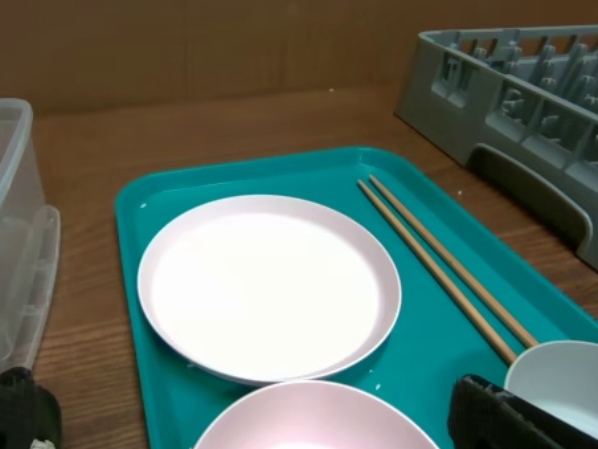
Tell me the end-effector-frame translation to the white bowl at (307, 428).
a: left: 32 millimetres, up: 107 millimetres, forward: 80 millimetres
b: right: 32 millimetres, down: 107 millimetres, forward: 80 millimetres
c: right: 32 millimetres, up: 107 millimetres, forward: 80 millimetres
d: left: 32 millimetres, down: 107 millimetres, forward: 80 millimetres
b
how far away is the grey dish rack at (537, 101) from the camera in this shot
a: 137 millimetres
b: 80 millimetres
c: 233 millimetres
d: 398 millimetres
d
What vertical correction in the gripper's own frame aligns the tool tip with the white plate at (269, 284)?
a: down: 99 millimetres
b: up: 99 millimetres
a
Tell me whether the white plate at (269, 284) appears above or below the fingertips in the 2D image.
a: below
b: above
b
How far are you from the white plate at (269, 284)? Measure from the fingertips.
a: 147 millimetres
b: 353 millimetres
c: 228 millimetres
c
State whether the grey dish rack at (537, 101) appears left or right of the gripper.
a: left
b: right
b
